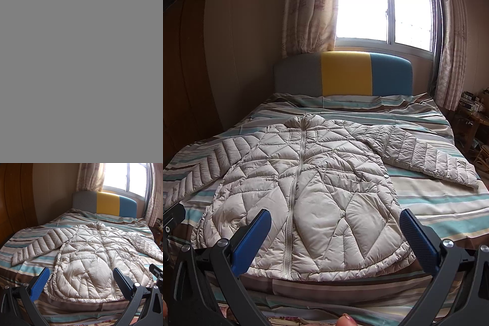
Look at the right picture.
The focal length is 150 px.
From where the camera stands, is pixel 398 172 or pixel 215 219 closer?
pixel 215 219

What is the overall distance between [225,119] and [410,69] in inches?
81.24

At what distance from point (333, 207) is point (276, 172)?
194 mm

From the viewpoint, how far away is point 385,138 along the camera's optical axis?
49.7 centimetres

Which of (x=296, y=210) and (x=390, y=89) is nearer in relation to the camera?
(x=296, y=210)

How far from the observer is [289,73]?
1031 millimetres

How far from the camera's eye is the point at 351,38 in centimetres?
108.7

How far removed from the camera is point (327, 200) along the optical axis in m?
0.32

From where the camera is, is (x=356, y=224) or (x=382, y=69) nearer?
(x=356, y=224)

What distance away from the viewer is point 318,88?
3.511 feet

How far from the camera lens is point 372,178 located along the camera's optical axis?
0.36 m

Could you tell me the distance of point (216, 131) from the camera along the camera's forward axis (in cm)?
152.3

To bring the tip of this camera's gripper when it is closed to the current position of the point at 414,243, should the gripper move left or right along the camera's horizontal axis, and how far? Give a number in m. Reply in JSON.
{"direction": "right", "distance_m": 0.049}

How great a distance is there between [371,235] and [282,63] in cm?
126.3

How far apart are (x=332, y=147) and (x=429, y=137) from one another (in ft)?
1.49

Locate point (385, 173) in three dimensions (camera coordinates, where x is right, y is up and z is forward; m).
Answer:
(0.163, -0.027, 0.404)

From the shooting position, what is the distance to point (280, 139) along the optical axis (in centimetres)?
55.6

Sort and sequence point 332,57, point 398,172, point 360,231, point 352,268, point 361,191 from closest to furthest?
point 352,268
point 360,231
point 361,191
point 398,172
point 332,57

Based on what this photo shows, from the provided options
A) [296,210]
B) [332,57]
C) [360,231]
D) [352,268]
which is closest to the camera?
[352,268]

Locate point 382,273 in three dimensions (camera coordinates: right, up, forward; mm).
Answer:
(99, -199, 211)

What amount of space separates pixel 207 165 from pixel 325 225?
0.51 meters

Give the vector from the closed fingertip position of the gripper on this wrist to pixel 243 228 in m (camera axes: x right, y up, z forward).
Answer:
(-0.062, -0.001, -0.045)

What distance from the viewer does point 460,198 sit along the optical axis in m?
0.32

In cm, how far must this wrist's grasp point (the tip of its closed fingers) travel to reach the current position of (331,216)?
17.6

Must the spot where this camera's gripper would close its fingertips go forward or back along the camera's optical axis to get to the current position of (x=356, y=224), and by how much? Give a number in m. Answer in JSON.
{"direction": "forward", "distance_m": 0.147}

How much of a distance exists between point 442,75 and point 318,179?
5.101ft

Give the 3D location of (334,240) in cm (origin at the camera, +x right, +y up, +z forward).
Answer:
(1.4, -14.1, 25.6)
